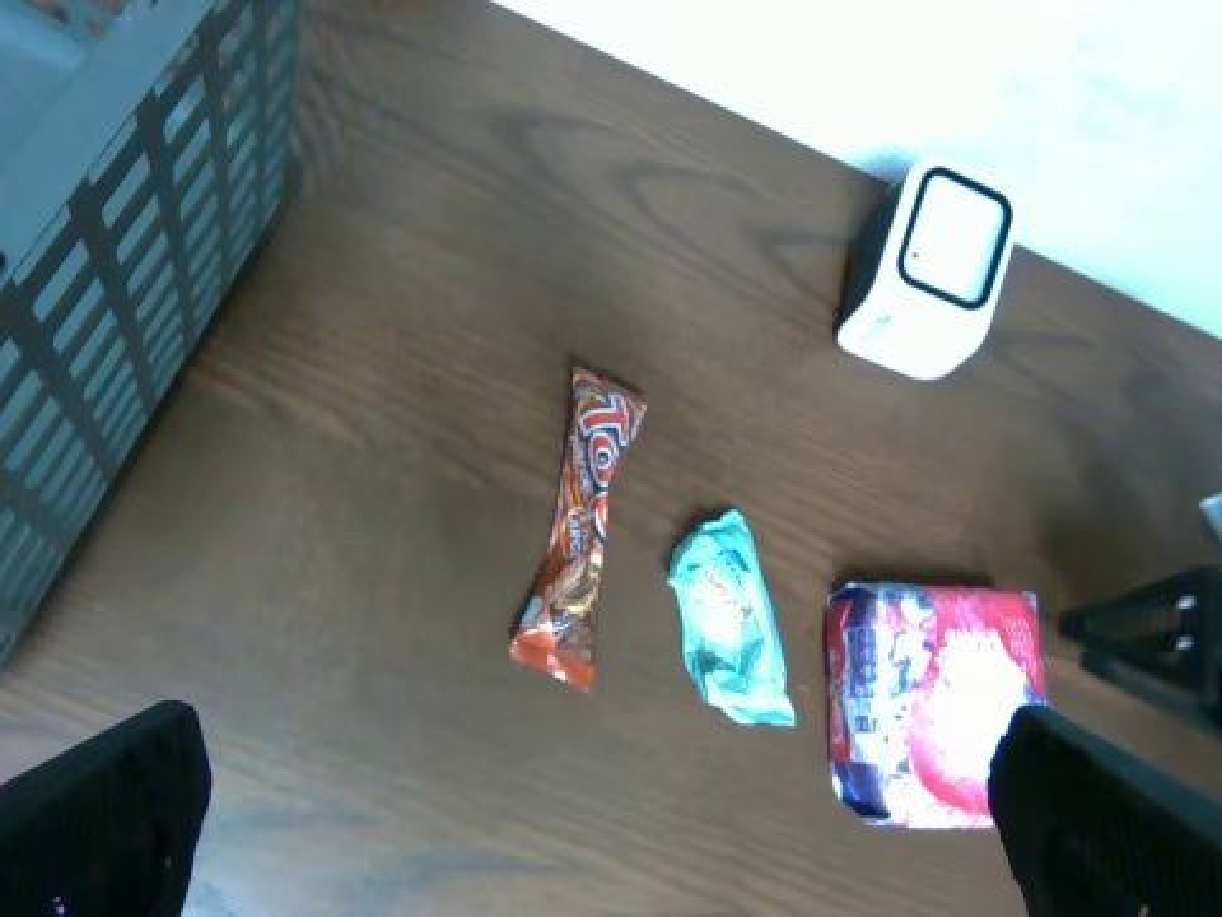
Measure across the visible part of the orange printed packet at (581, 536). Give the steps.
Actual size ≈ 16.9 cm
Edge pixels: (550, 673), (616, 385)
Size in pixels = √((616 − 550)² + (673 − 385)²) = 295 px
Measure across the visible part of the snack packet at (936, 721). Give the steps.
Actual size ≈ 13.1 cm
Edge pixels: (936, 589), (936, 826)
Size in pixels = 826 − 589 = 237 px
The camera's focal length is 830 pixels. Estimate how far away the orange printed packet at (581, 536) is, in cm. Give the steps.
Depth = focal length × actual size / size in pixels = 830 × 16.9 / 295 = 47.5 cm
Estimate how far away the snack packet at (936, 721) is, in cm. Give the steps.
Depth = focal length × actual size / size in pixels = 830 × 13.1 / 237 = 45.9 cm
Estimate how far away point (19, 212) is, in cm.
22.1
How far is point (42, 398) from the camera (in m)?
0.267
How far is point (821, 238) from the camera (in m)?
0.617
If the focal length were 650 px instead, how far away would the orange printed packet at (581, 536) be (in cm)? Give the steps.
Depth = focal length × actual size / size in pixels = 650 × 16.9 / 295 = 37.2 cm
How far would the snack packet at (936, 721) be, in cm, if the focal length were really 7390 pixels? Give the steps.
Depth = focal length × actual size / size in pixels = 7390 × 13.1 / 237 = 408.5 cm
